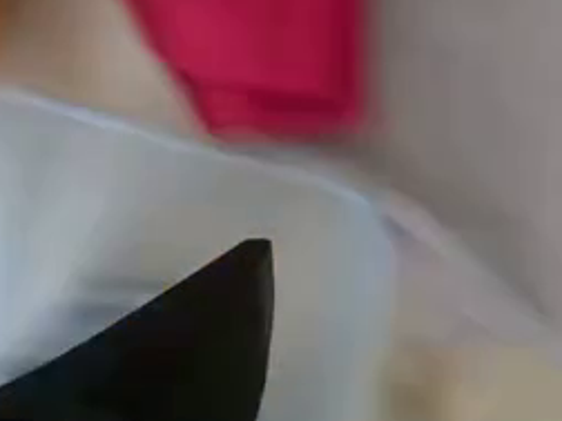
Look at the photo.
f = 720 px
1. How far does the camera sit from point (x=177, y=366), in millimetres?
71 millimetres.
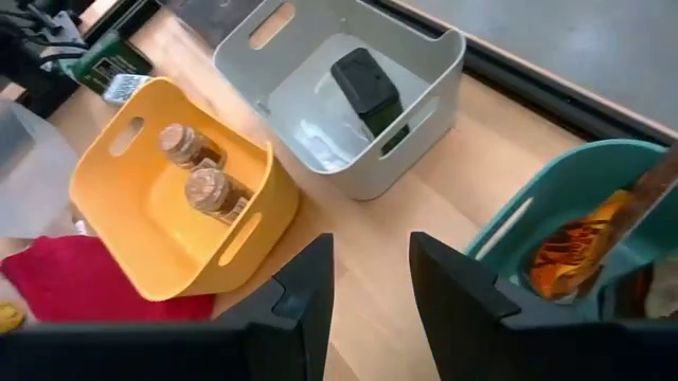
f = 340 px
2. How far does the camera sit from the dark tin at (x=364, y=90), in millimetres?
234 millimetres.
